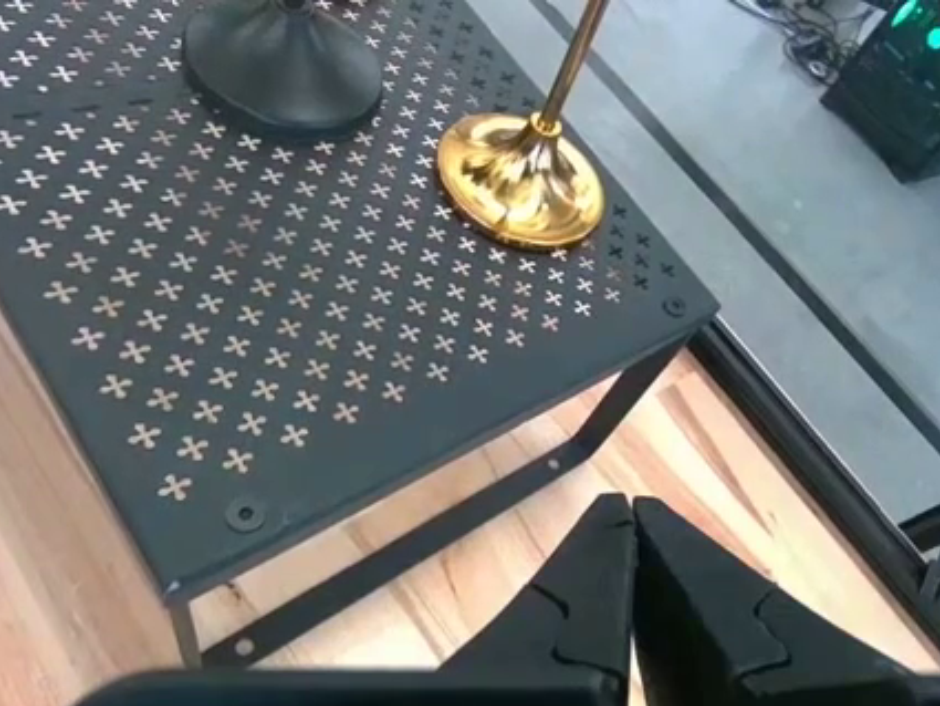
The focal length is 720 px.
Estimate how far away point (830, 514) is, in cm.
43.7
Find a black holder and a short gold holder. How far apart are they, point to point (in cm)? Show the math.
Black holder: at (279, 65), depth ~ 23.4 cm
Short gold holder: at (520, 178), depth ~ 25.2 cm
Difference across the image ~ 8.4 cm
Depth difference = 25.2 - 23.4 = 1.8 cm
Total distance = sqrt(difference across the image**2 + depth difference**2) = sqrt(8.4**2 + 1.8**2) = 8.6 cm
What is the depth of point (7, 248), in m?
0.183
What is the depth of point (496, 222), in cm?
24.7
